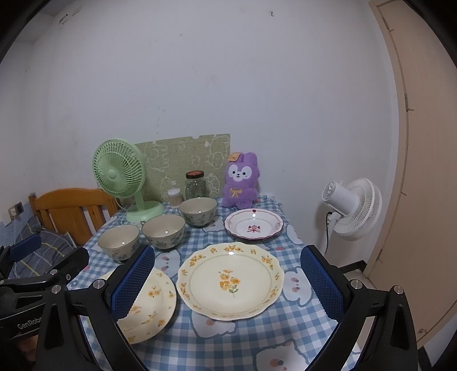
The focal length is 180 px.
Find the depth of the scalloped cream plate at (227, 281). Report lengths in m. It's about 0.339 m away.
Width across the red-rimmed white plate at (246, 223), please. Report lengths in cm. 17.4 cm
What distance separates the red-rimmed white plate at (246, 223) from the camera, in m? Maybe 0.558 m.
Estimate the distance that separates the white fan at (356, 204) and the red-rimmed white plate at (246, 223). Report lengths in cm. Close to 47.9 cm.
